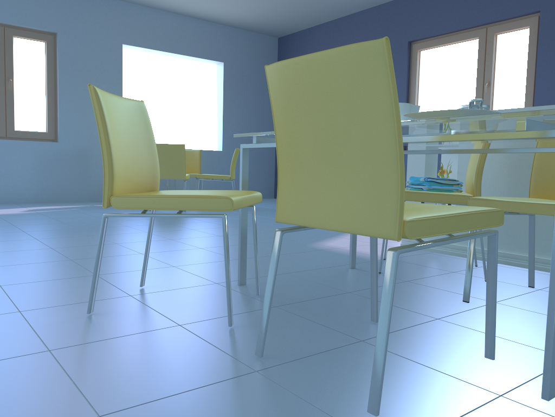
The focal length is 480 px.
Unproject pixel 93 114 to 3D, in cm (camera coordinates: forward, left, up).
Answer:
(588, 225, 115)

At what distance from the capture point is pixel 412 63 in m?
5.58

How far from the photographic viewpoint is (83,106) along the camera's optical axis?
5800 millimetres

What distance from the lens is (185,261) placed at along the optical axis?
2.36 metres

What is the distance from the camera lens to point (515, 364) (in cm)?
118

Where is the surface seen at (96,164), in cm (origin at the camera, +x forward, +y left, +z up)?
(595, 224, 54)

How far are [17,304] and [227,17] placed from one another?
576 centimetres

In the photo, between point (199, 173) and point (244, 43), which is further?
point (244, 43)

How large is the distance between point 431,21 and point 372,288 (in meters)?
4.72

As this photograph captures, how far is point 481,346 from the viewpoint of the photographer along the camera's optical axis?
50.9 inches

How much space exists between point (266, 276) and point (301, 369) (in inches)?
38.5

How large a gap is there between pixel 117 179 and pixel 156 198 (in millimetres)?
166

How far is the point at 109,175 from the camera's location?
56.6 inches

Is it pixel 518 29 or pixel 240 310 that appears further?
pixel 518 29

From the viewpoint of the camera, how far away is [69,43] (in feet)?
18.5

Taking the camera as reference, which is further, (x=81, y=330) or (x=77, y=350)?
(x=81, y=330)

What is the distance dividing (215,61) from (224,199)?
5915mm

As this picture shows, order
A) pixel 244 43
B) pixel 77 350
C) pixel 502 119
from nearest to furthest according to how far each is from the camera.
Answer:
pixel 502 119
pixel 77 350
pixel 244 43

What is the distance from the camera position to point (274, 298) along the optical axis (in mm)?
1718

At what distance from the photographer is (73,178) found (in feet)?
19.0

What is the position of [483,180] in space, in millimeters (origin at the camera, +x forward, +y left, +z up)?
(2580, -1107, 150)

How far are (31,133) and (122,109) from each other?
460cm

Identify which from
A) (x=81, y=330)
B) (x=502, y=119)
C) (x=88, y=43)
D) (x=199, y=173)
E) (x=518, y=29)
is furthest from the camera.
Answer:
(x=199, y=173)
